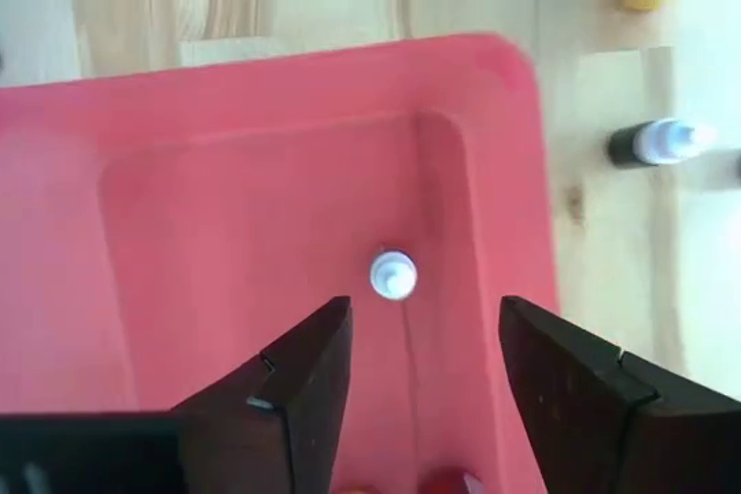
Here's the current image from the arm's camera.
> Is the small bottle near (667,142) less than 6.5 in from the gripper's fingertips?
Yes
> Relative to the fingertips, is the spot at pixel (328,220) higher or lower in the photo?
Higher
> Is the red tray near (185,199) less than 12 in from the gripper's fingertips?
Yes
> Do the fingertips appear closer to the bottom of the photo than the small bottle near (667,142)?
Yes
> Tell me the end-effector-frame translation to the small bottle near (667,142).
Right 3.7 in, up 1.3 in, forward 3.0 in
